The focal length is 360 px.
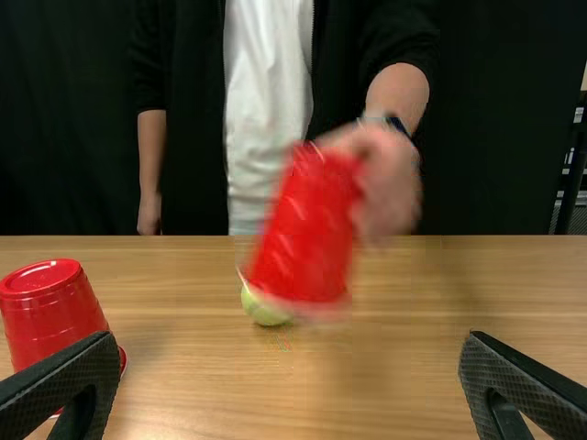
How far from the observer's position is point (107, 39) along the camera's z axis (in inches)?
28.99

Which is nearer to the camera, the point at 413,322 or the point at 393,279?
the point at 413,322

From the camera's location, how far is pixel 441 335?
384 mm

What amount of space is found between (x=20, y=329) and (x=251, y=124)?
45.9 centimetres

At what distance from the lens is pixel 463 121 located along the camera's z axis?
76.2 centimetres

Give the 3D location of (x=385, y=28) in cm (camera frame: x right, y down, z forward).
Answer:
(14.3, -28.2, 51.5)

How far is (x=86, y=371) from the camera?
0.081 m

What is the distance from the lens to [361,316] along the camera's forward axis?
419 mm

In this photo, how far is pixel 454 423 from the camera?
28.5cm

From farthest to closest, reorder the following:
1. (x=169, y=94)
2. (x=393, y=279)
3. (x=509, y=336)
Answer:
(x=169, y=94) > (x=393, y=279) > (x=509, y=336)

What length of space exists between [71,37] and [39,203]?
1.287 ft

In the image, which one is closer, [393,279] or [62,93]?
[393,279]

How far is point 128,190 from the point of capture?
835mm

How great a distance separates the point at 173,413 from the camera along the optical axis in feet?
0.999

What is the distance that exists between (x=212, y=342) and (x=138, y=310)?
0.126 m

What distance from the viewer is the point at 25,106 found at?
78.0 centimetres

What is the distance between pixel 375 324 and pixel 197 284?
0.249 meters

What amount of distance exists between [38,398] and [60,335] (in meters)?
0.264

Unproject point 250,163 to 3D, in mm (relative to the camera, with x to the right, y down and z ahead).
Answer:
(-67, -107, 655)

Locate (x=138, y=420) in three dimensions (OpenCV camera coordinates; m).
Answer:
(-0.127, 0.170, 0.300)

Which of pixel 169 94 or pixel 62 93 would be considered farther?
pixel 62 93

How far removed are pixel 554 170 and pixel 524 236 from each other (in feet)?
1.070

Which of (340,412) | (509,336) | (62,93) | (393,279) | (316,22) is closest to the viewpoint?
(340,412)
